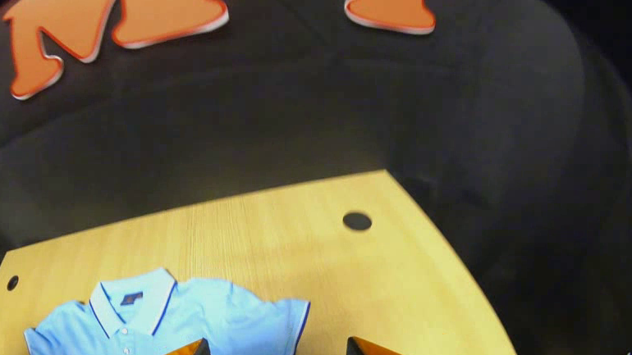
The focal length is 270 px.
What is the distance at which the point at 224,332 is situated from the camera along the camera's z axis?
0.904 ft

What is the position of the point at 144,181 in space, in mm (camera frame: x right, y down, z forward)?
(-321, -6, 426)

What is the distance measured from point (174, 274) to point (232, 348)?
0.18 m

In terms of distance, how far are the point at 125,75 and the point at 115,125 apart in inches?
3.91

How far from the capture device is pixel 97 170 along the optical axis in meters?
0.36

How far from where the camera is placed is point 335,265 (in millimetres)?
387

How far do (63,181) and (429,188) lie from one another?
83.3cm

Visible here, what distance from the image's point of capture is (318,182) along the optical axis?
58.9 cm

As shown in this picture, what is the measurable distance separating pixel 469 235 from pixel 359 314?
1.666 ft

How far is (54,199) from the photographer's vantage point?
0.34 meters

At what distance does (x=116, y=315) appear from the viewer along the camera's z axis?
0.869 feet

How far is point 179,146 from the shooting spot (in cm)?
40.5

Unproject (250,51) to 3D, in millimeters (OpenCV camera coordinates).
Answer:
(-83, -215, 337)

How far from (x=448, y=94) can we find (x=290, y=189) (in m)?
0.42

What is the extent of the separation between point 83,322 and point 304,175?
53.5 cm

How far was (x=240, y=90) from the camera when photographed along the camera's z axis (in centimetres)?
37.5

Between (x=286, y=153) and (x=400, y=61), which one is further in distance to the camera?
(x=286, y=153)

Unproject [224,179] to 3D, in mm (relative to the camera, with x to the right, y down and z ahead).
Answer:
(-177, 2, 494)

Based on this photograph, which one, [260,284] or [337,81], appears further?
[337,81]

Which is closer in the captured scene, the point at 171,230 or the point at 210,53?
the point at 210,53

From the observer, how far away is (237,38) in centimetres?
31.6
